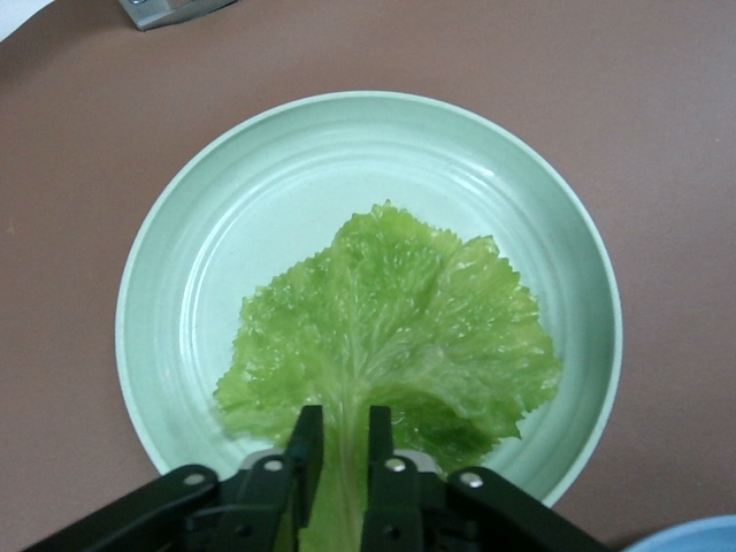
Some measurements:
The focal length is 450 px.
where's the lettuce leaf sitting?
The lettuce leaf is on the plate.

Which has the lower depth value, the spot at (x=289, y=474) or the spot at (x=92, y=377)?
The spot at (x=289, y=474)

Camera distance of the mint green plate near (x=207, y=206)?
19.9cm

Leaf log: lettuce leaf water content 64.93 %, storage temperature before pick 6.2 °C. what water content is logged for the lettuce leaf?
The lettuce leaf's water content is logged as 64.93 %.

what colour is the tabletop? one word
Brown

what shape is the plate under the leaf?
Round, with a raised rim

